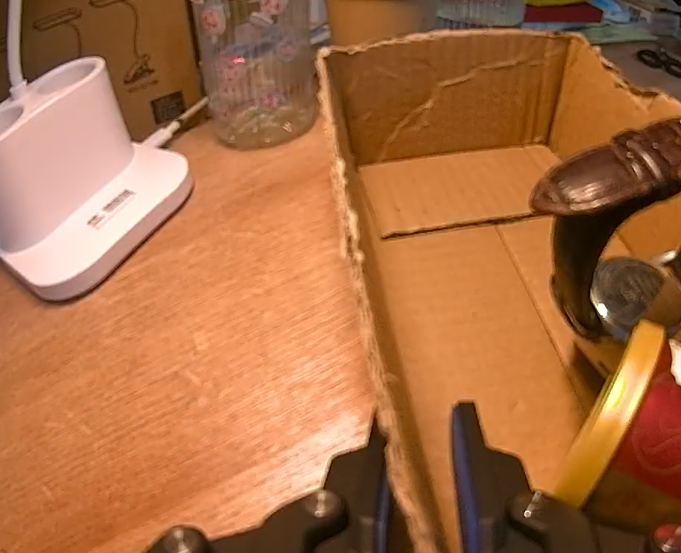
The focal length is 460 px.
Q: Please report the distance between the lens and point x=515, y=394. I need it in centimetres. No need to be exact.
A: ~13 centimeters
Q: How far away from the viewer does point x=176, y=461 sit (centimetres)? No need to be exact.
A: ~13 centimeters
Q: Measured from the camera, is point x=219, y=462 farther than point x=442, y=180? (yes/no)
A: no
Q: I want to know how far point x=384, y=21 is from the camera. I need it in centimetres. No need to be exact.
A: ~22 centimeters
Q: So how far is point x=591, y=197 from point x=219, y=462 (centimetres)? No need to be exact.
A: ~12 centimeters
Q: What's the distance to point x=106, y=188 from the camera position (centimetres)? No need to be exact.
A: ~21 centimeters
